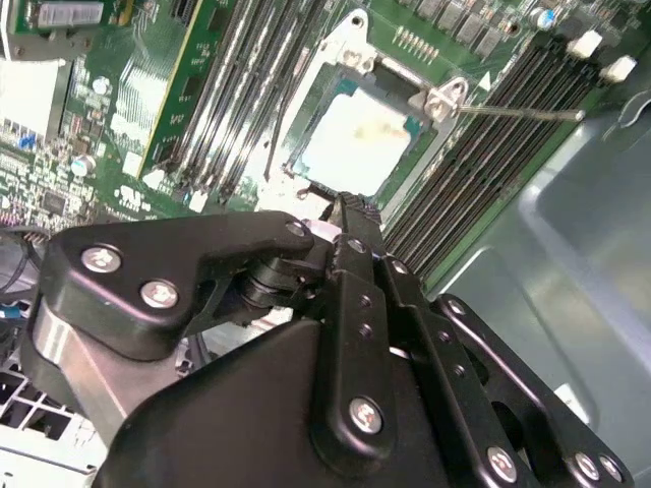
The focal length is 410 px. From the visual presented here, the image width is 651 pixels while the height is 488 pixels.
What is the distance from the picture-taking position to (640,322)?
0.448 feet

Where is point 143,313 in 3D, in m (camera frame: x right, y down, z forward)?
(-0.029, 0.011, 0.064)

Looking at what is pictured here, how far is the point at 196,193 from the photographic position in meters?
0.205

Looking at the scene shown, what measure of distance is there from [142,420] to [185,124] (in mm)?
167

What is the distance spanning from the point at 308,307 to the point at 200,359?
0.144 m

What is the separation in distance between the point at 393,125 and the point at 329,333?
139 mm

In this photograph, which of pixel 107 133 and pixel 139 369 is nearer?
pixel 139 369

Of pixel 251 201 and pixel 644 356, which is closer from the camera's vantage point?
pixel 644 356

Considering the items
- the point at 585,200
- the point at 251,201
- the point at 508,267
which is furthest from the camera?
the point at 251,201

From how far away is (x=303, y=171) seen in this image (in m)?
0.207

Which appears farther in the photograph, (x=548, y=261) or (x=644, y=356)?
(x=548, y=261)

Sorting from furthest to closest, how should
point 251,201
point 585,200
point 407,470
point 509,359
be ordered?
point 251,201 > point 585,200 > point 509,359 > point 407,470

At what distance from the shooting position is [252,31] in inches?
6.96

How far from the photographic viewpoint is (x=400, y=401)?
0.259 ft

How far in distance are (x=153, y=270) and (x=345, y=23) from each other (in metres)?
0.150

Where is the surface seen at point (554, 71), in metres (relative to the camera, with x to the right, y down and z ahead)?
(0.105, -0.078, 0.182)

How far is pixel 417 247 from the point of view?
0.235 m

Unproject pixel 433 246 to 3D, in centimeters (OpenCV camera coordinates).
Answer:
(6.4, 0.3, 23.4)

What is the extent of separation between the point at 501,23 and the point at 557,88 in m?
0.041

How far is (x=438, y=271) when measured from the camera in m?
0.244

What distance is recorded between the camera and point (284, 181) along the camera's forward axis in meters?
0.211

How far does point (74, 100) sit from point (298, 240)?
0.160 m

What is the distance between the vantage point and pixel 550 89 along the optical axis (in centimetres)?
18.7
